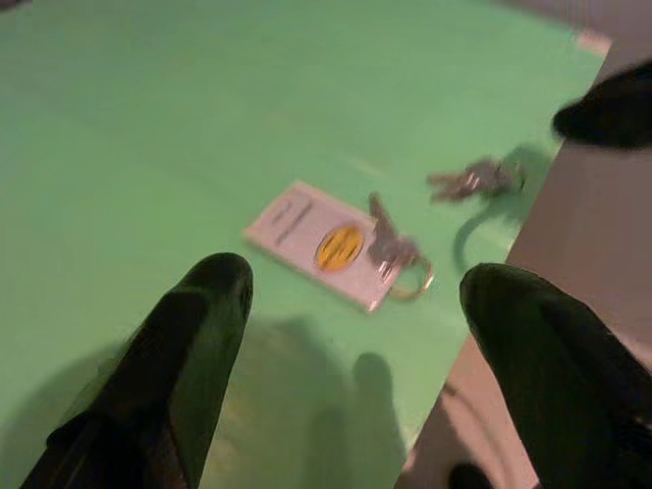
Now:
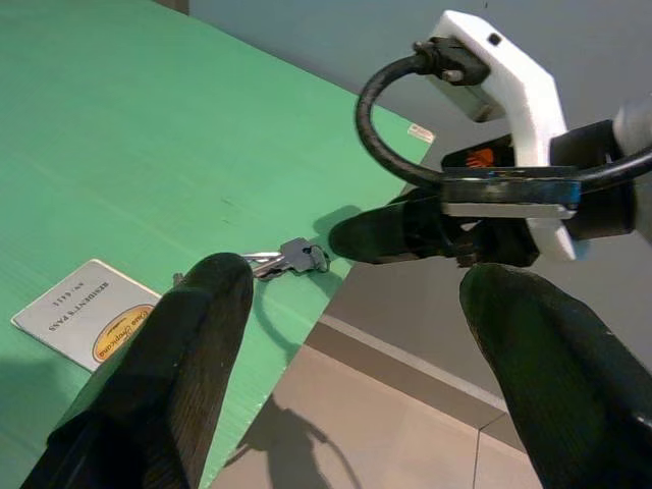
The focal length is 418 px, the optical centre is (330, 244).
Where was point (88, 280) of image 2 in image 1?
[295, 200]
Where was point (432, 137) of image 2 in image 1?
[607, 46]
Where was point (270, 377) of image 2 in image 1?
hidden
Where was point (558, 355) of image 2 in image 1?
on the gripper
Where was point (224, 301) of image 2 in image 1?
on the gripper
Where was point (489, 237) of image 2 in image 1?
out of view
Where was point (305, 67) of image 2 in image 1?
out of view
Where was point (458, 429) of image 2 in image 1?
hidden
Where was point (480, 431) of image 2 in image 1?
hidden
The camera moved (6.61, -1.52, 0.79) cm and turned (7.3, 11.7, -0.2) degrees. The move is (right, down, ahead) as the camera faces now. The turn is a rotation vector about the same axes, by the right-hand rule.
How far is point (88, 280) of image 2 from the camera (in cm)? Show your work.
Match in image 1: (295, 200)
Lens distortion: small
With the camera's turn undone = (295, 200) rotated by (-7.3, -11.7, 0.2) degrees = (207, 253)
Shift in x = 207 − 88 = 119 px
Pixels from centre = 207 − 330 = -123 px
Depth = (focal length × move right − pixels from centre × move ahead) ÷ shift = (418 × 6.61 − (-123) × 0.79) ÷ 119 = (2762.98 − (-97.17)) ÷ 119 = 2860.15 ÷ 119 = 24.0 cm
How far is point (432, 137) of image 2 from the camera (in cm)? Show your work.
Match in image 1: (607, 46)
Lens distortion: small
With the camera's turn undone = (607, 46) rotated by (-7.3, -11.7, 0.2) degrees = (489, 124)
Shift in x = 489 − 432 = 57 px
Pixels from centre = 489 − 330 = 159 px
Depth = (focal length × move right − pixels from centre × move ahead) ÷ shift = (418 × 6.61 − 159 × 0.79) ÷ 57 = (2762.98 − 125.61) ÷ 57 = 2637.37 ÷ 57 = 46.3 cm
